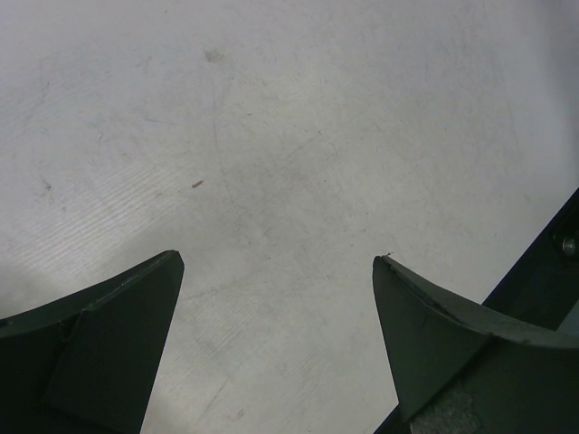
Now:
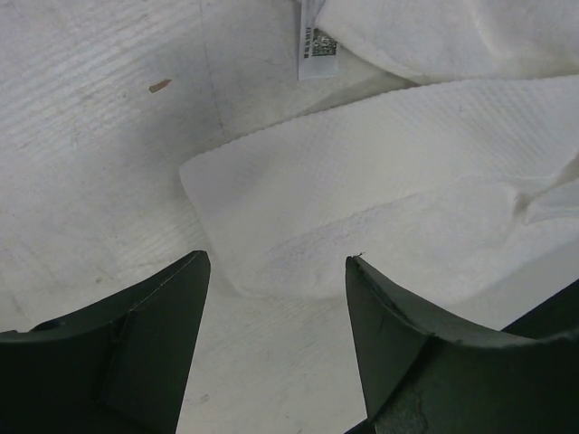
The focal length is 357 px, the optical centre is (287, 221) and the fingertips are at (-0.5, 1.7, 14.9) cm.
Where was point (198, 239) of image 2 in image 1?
[228, 281]
